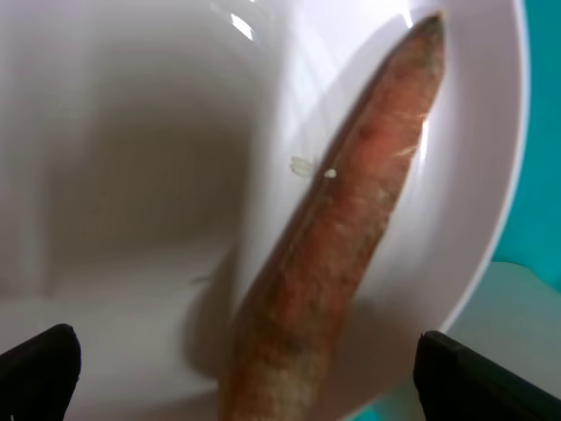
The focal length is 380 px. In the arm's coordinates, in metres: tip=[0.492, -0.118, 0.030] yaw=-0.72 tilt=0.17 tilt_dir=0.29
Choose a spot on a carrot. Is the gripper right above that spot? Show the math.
Carrot: at (292, 311)
Going straight down, the gripper lands at: (242, 320)
Gap right in the picture: about 0.012 m
Gap up in the picture: about 0.006 m
Picture right, in the arm's axes = (cos(yaw), sin(yaw)) = (cos(-0.72), sin(-0.72)) = (0.752, -0.659)
Picture up, in the arm's axes = (-sin(yaw), cos(yaw)) = (0.659, 0.752)
Move = gap right * picture right + gap up * picture up = 0.012 * (0.752, -0.659) + 0.006 * (0.659, 0.752) = (0.013, -0.003) m
New position = tip + move = (0.492, -0.118) + (0.013, -0.003) = (0.505, -0.121) m
Distance to move = sqrt(0.013^2 + (-0.003)^2) = 0.013 m
Lined up (within 0.02 m)? 0.013 < 0.02, so yes
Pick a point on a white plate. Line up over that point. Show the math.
White plate: at (85, 121)
Going straight down, the gripper lands at: (242, 320)
Gap right in the picture: about -0.041 m
Gap up in the picture: about 0.052 m
Picture right, in the arm's axes = (cos(yaw), sin(yaw)) = (cos(-0.72), sin(-0.72)) = (0.752, -0.659)
Picture up, in the arm's axes = (-sin(yaw), cos(yaw)) = (0.659, 0.752)
Move = gap right * picture right + gap up * picture up = -0.041 * (0.752, -0.659) + 0.052 * (0.659, 0.752) = (0.003, 0.066) m
New position = tip + move = (0.492, -0.118) + (0.003, 0.066) = (0.495, -0.052) m
Distance to move = sqrt(0.003^2 + 0.066^2) = 0.066 m
Lined up before the move (within 0.02 m)? 0.066 >= 0.02, so no
